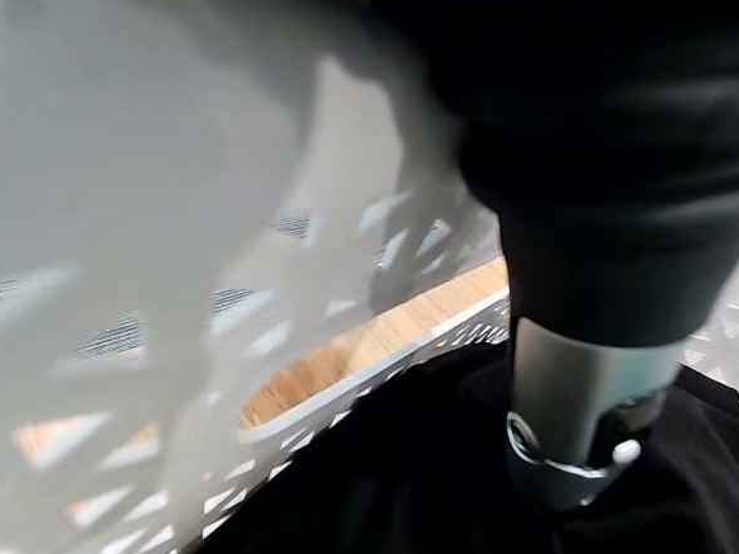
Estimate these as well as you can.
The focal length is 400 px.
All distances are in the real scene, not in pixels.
- Distance (the point at (43, 321), the point at (39, 331)): 0.2 centimeters.
- Euclidean distance the point at (320, 137) to the point at (235, 42): 2.1 centimeters.
- the point at (685, 274) camera range: 6.7 centimeters.
- the point at (323, 165) z-depth: 7.8 centimeters.
